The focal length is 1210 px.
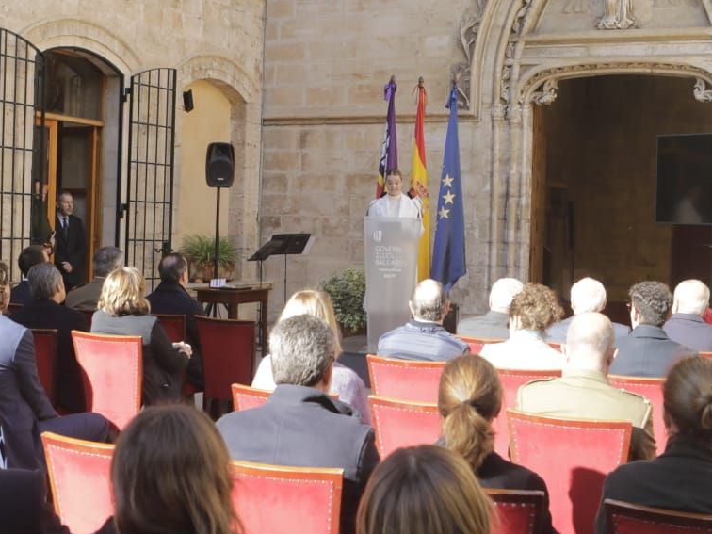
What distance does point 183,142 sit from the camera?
12305 mm

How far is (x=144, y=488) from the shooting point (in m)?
2.03

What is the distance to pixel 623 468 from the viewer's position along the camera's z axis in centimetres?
295

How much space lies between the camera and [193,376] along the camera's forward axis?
6505 mm

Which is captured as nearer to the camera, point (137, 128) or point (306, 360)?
point (306, 360)

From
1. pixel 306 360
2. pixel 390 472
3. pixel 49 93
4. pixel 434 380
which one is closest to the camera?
pixel 390 472

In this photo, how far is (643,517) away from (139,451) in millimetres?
1132

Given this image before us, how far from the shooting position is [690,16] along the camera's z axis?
451 inches

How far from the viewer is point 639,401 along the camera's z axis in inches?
153

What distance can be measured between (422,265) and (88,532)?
7.99m

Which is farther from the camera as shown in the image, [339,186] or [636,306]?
[339,186]

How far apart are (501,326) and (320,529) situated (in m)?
3.98

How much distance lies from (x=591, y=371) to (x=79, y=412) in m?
2.61

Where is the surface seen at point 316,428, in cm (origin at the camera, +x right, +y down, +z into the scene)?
(-10, 42, 315)

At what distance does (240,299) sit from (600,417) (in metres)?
6.91

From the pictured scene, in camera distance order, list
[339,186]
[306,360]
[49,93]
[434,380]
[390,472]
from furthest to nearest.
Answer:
[339,186]
[49,93]
[434,380]
[306,360]
[390,472]

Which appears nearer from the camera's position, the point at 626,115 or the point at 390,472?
the point at 390,472

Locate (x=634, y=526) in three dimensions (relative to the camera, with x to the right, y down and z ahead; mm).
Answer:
(593, 555, 2610)

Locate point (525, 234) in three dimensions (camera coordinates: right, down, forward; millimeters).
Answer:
(1700, -332, 12300)

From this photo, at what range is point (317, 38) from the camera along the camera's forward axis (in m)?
12.9

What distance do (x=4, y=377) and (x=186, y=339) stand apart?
2.06 meters

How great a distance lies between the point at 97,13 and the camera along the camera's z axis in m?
10.7

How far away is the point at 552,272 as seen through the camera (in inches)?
642
